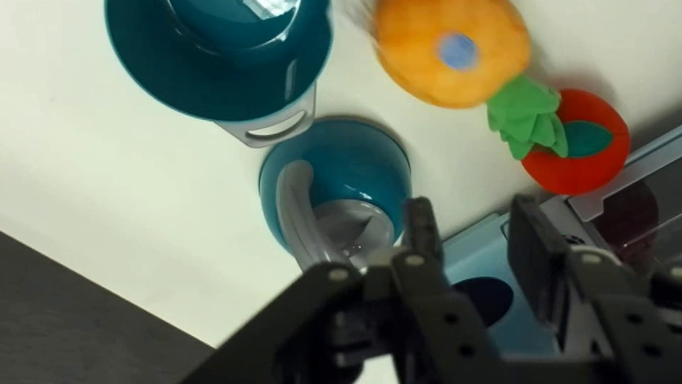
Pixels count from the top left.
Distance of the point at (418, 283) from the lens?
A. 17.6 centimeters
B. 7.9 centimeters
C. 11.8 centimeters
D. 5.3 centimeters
C.
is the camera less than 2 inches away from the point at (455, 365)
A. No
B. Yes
A.
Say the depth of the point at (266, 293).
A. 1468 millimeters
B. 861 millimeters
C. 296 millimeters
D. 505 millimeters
D.
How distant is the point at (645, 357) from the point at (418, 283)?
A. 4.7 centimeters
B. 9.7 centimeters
A.
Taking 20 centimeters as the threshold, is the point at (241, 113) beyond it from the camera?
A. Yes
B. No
A.
